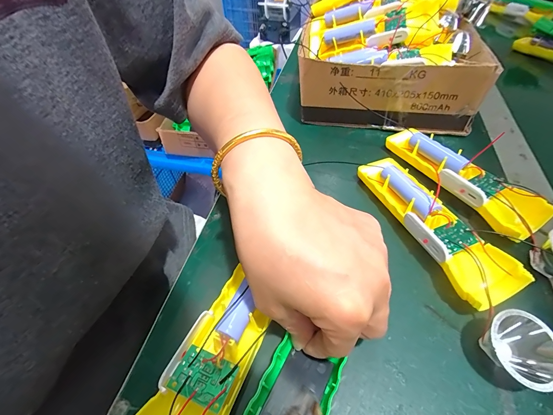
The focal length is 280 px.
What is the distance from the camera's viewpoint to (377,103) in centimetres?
33.1

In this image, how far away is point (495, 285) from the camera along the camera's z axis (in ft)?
0.67

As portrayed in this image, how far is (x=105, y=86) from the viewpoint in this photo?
0.19m

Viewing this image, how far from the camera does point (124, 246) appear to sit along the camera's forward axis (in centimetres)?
22.2

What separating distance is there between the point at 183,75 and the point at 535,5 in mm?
790

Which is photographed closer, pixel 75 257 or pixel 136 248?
pixel 75 257

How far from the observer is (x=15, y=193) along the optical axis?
5.68 inches

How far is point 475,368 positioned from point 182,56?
11.95 inches

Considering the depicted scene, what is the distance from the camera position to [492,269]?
0.675 feet

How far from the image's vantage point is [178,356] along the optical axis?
178 mm

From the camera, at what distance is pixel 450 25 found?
13.89 inches

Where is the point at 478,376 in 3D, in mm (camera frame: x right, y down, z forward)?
(136, 114, 181)

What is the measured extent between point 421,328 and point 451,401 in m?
0.04

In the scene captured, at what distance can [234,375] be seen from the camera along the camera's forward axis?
0.557 feet

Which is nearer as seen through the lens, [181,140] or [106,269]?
[106,269]

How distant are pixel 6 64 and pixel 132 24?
8.8 centimetres

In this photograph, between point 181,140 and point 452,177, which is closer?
point 452,177

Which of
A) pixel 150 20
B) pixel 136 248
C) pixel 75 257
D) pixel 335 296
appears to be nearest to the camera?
pixel 335 296

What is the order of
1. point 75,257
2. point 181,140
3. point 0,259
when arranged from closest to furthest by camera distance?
point 0,259 < point 75,257 < point 181,140

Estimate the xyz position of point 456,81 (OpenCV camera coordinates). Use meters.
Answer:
(0.194, -0.135, 0.292)

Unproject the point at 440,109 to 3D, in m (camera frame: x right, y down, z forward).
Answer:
(0.194, -0.115, 0.322)

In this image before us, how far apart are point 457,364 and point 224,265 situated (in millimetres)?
189

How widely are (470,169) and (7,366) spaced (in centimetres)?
38.1
